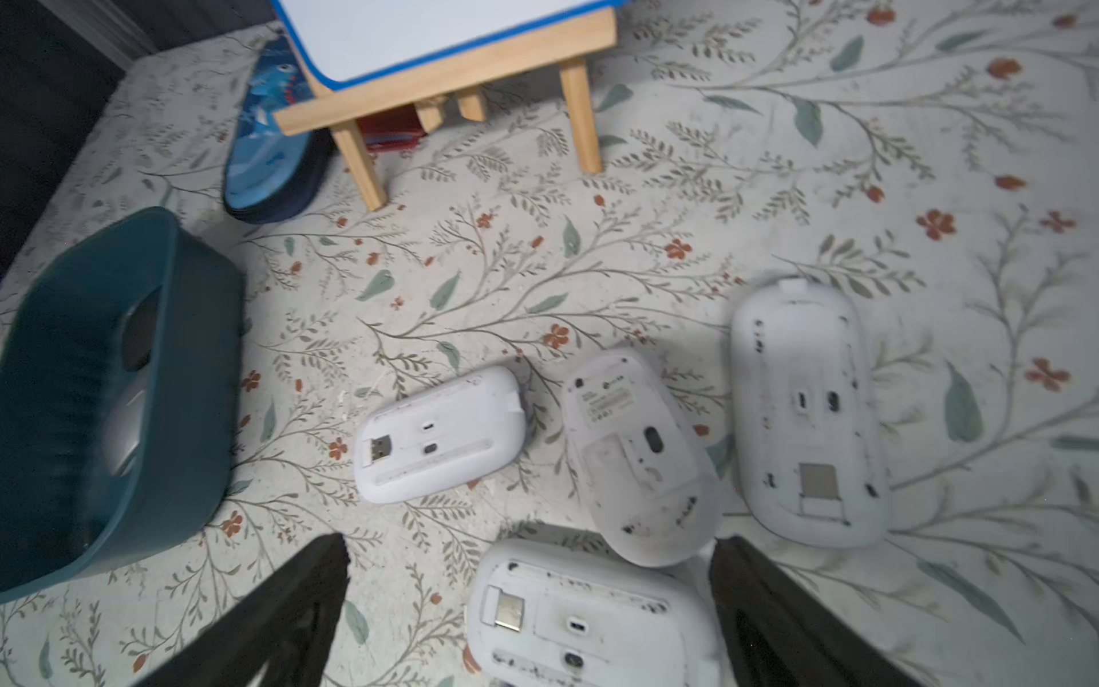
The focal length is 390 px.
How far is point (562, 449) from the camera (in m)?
0.219
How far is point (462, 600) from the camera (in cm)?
20.7
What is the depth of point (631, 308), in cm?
23.5
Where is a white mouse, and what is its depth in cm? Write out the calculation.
Pixel: (643, 466)
Endpoints: (580, 488), (692, 429)
Apparent size = sqrt((692 - 580)**2 + (488 - 429)**2) = 127 px
Physical size ~ 5.8 cm
Depth = focal length * physical size / apparent size = 390 * 5.8 / 127 = 17.8 cm
